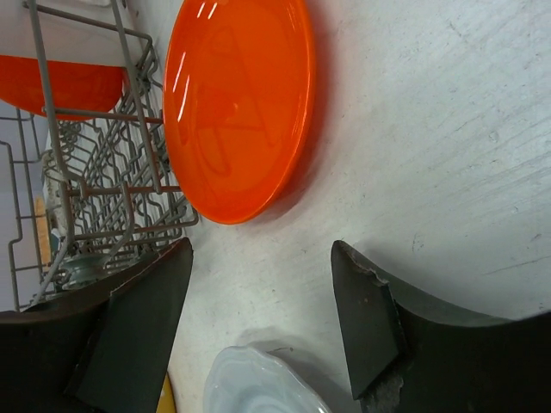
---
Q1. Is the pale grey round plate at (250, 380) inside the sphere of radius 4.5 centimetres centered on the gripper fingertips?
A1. no

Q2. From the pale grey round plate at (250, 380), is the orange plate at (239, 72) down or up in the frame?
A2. up

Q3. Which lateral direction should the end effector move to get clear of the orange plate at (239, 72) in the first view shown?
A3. right

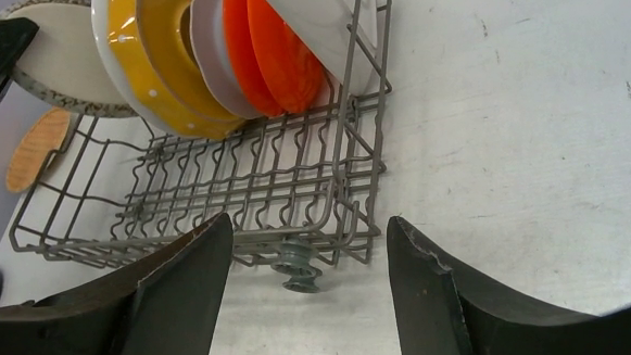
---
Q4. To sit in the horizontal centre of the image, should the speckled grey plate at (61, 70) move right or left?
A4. right

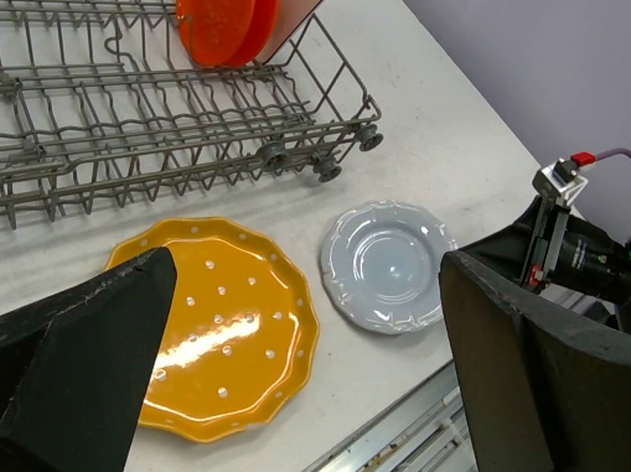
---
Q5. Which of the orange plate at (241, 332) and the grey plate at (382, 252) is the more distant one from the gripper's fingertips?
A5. grey plate

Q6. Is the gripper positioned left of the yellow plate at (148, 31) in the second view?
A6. no

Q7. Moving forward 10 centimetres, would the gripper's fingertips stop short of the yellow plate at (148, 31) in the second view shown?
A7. yes

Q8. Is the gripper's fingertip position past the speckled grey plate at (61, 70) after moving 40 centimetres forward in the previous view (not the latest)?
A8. yes

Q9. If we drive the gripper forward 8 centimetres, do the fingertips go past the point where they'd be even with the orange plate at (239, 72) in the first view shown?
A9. no

